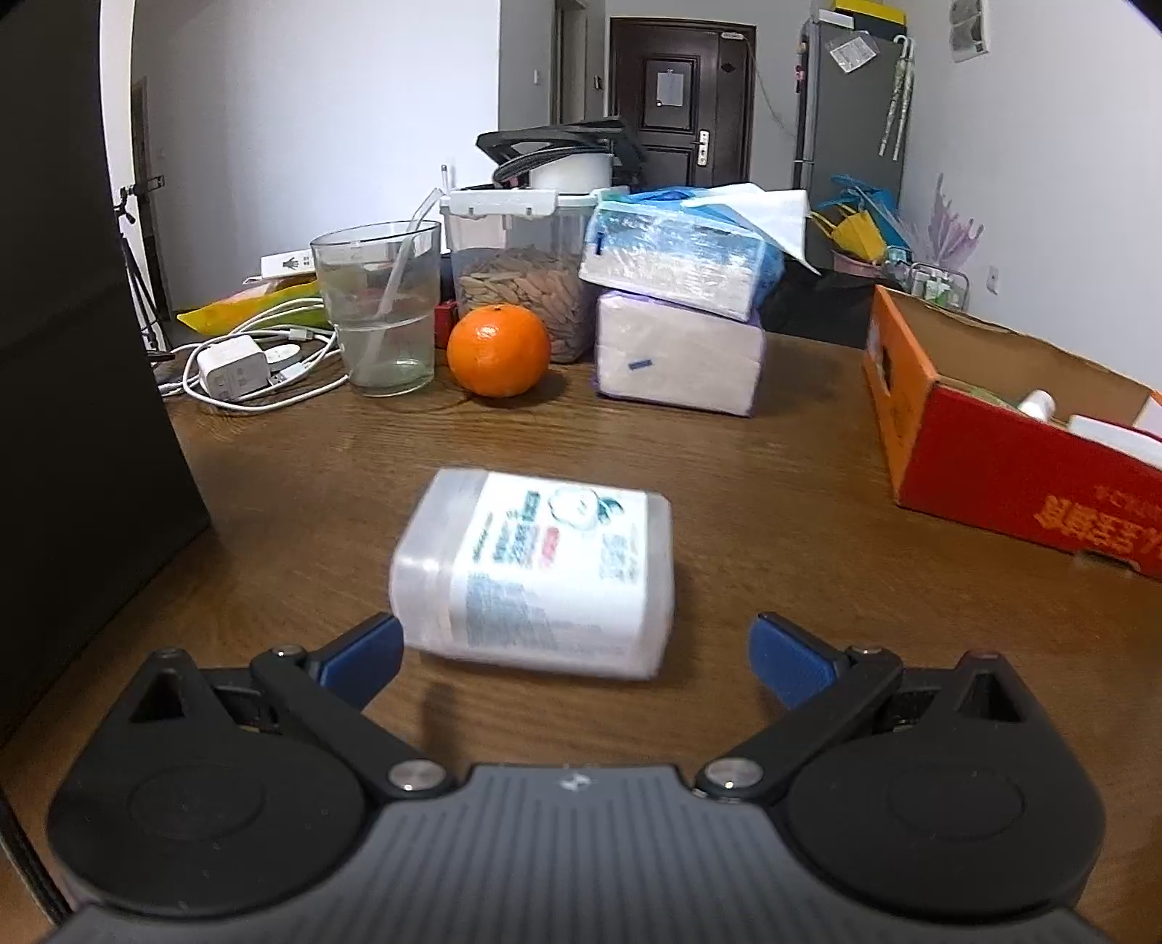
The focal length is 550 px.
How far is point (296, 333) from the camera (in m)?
0.43
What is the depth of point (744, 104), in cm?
344.8
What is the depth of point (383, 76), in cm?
202.8
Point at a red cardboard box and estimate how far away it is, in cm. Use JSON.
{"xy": [970, 460], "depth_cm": 22.0}
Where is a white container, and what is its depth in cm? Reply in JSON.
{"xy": [554, 575], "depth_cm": 15.5}
